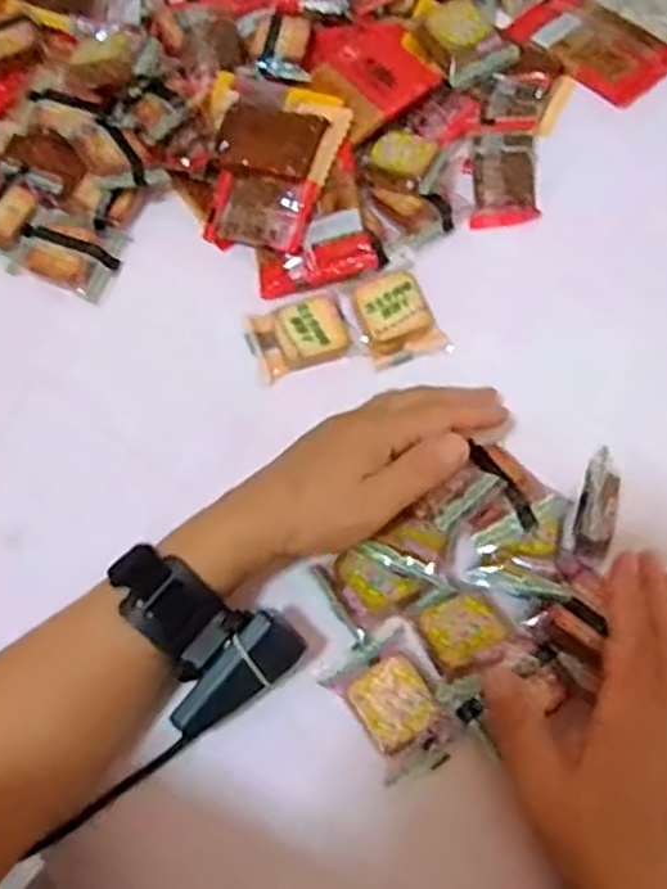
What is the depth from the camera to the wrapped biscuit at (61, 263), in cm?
51.0
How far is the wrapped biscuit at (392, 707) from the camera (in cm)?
39.6
